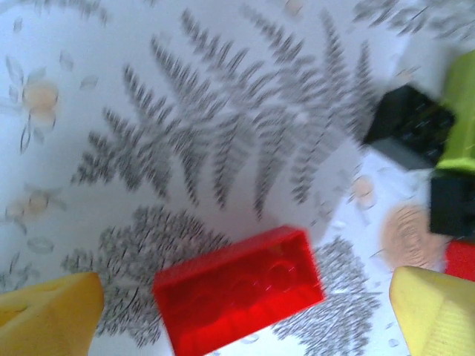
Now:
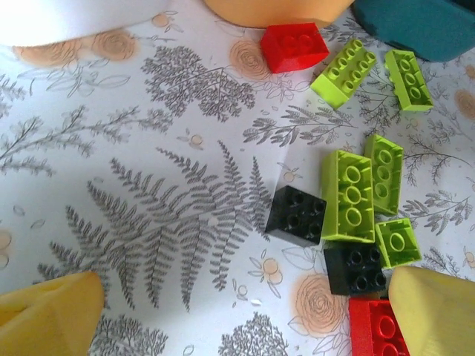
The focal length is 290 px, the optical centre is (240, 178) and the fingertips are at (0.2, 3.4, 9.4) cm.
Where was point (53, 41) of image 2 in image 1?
out of view
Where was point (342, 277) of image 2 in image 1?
[454, 214]
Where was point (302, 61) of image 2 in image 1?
out of view
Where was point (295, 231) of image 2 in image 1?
[411, 144]
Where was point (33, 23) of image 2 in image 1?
out of view
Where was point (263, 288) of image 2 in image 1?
[350, 210]
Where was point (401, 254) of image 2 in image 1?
out of view
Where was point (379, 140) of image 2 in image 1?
out of view
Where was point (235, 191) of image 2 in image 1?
[335, 83]
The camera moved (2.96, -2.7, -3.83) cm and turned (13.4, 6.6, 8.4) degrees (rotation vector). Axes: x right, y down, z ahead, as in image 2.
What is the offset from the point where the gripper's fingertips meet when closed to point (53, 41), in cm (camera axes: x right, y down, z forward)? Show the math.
In image 1: out of view, so can't triangulate
Depth ~ 18.1 cm
Right of the camera ~ -11.8 cm
Down from the camera ~ -8.7 cm
Offset = (right, down, depth) - fingertips = (-11.8, -8.7, 18.1) - (0.2, 3.4, 9.4) = (-12.0, -12.1, 8.7) cm
Between the fingers? no
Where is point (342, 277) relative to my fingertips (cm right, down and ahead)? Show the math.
In image 1: (454, 214)
Lens distortion: small
Without the rotation = (454, 214) rotated by (-13.4, -6.6, -8.4) degrees = (422, 251)
Disparity in x = 422 - 342 = 80 px
Pixels from centre = 422 - 240 = 182 px
Depth = (focal length * move right - pixels from centre * move ahead) / disparity = (290 * 2.96 - 182 * (-3.83)) / 80 = (858.4 - (-697.06)) / 80 = 1555.46 / 80 = 19.4 cm
Right of the camera = (x - centre x) * depth / focal length = (342 - 240) * 19.4 / 290 = 6.8 cm
Down from the camera = (y - centre y) * depth / focal length = (277 - 178) * 19.4 / 290 = 6.6 cm
Offset = (right, down, depth) - fingertips = (6.8, 6.6, 19.4) - (0.2, 3.4, 9.4) = (6.6, 3.2, 10.0) cm
Between the fingers? no
